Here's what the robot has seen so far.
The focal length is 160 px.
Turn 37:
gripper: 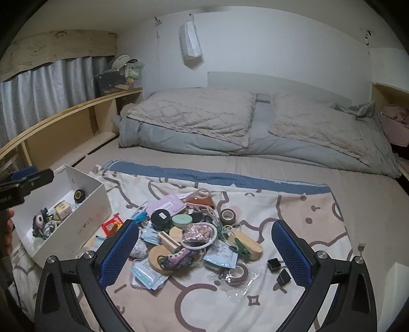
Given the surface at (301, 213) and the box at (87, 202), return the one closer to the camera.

The box at (87, 202).

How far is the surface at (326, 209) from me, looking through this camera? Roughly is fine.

39 centimeters.

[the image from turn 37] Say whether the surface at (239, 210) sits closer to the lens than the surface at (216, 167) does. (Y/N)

Y.

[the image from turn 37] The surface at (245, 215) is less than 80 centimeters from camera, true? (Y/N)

Y.

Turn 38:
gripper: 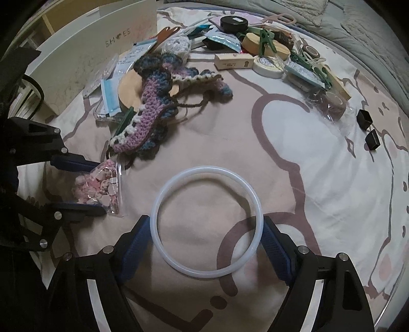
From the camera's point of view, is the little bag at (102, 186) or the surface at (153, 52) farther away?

The surface at (153, 52).

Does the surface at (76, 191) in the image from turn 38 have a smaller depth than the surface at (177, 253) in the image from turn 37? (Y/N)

Y.

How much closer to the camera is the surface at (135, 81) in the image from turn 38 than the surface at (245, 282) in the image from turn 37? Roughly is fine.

12 centimeters.

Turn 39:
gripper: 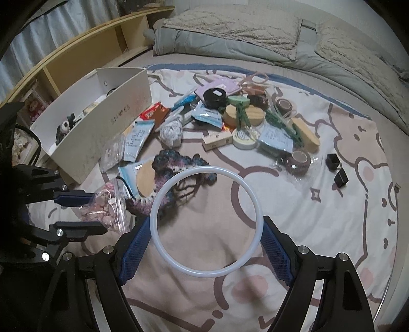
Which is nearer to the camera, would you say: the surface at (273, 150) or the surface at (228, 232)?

The surface at (228, 232).

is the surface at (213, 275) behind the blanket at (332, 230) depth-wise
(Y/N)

N.

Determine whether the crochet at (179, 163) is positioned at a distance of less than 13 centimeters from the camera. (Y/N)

N.

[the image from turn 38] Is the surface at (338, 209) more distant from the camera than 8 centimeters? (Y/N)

Y.

